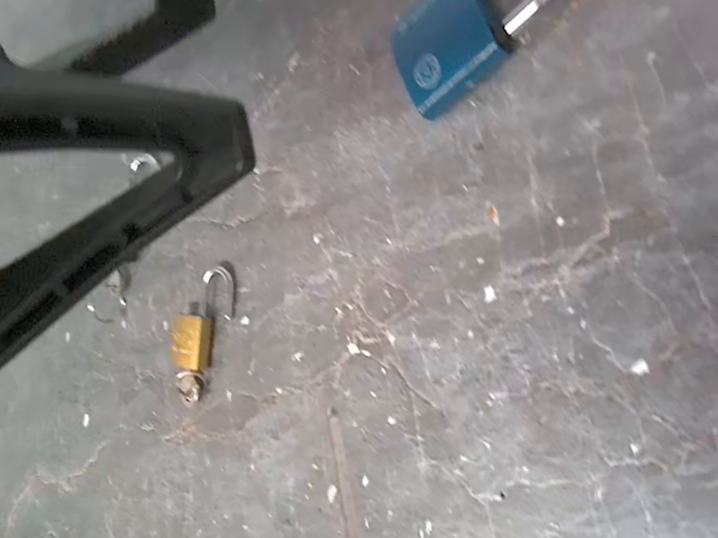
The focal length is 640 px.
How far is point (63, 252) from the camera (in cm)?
12.9
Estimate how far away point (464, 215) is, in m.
0.220
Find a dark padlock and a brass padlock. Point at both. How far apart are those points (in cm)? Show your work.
Dark padlock: pixel (448, 45), depth ≈ 21.1 cm
Brass padlock: pixel (194, 327), depth ≈ 31.4 cm
Difference across the image ≈ 14.5 cm
Depth difference = 31.4 − 21.1 = 10.3 cm
Total distance = √(difference across the image² + depth difference²) = √(14.5² + 10.3²) = 17.8 cm
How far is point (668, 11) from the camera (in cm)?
17.8
